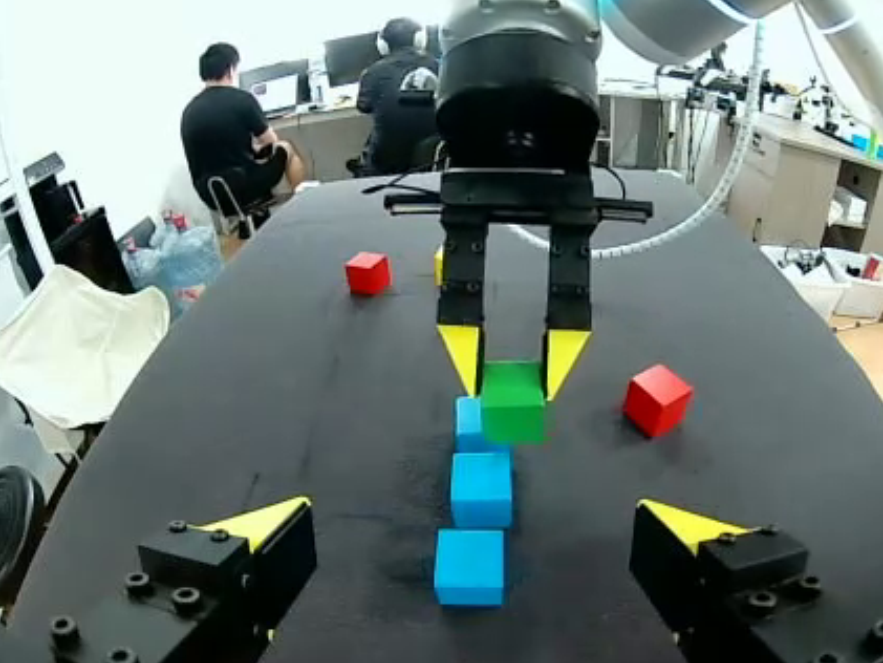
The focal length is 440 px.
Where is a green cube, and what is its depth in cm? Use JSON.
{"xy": [514, 389], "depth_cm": 21.5}
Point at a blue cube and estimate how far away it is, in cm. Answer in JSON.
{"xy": [472, 557], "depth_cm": 18.3}
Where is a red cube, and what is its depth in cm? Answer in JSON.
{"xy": [657, 399], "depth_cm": 25.0}
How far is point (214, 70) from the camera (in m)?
1.552
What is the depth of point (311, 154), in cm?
246.9
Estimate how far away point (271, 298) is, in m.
0.427
